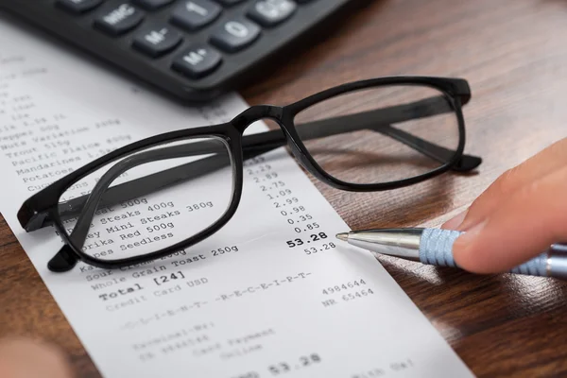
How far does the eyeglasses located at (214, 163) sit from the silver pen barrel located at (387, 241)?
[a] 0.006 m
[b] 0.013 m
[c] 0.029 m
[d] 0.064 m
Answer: [d]
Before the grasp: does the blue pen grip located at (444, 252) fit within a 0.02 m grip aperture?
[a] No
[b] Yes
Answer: [b]
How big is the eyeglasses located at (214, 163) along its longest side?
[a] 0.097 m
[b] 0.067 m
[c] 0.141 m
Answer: [c]
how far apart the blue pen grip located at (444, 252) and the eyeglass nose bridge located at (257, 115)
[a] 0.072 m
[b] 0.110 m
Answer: [a]
